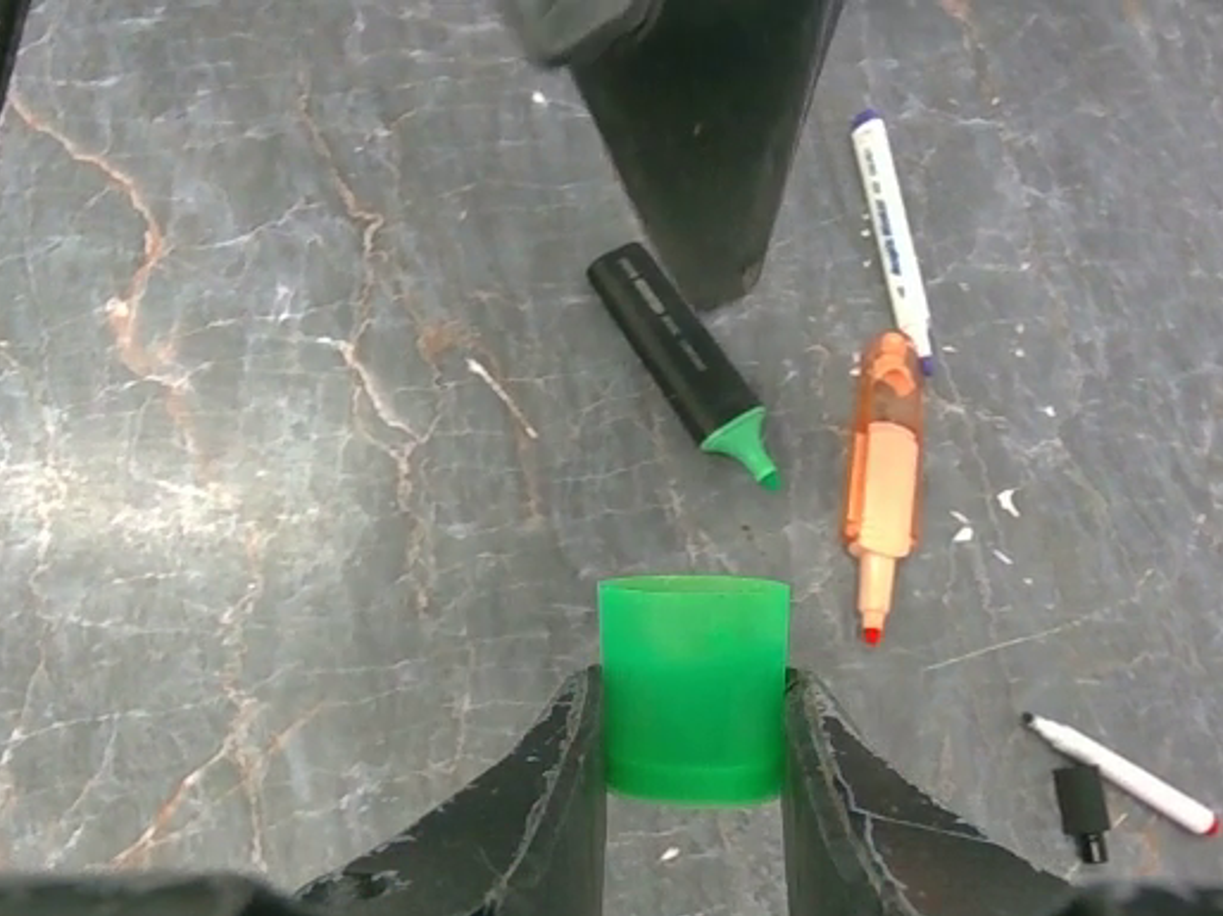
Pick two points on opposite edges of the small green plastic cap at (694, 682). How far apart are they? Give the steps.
Actual span ≈ 3.1 cm
Edge pixels: (694, 576), (694, 802)
Span in the image = 802 - 576 = 226 px
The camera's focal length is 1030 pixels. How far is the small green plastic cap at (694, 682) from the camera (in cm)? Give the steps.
Distance from the camera = focal length × actual span / span in the image = 1030 × 3.1 / 226 = 14.1 cm
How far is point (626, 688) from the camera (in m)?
0.139
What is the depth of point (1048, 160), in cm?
44.1
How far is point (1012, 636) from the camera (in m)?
0.375
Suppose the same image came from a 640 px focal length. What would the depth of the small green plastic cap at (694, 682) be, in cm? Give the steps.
Distance from the camera = focal length × actual span / span in the image = 640 × 3.1 / 226 = 8.8 cm
